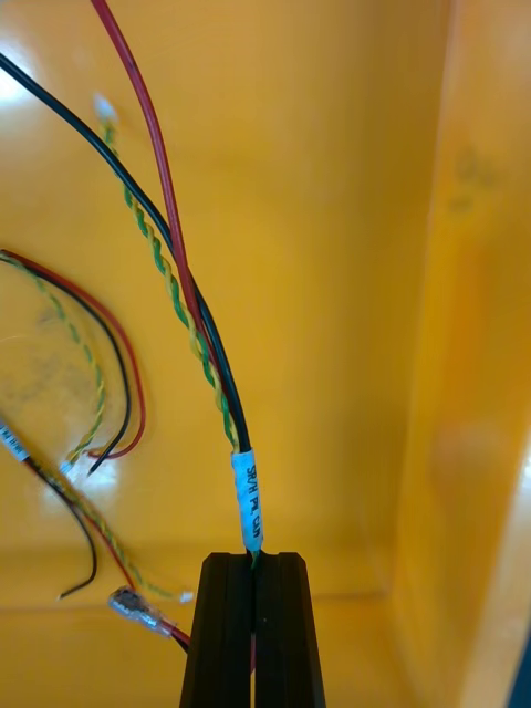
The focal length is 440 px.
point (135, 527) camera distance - 20 centimetres
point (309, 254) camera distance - 15 centimetres
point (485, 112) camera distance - 12 centimetres
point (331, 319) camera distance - 16 centimetres
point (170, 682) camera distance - 19 centimetres
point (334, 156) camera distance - 14 centimetres
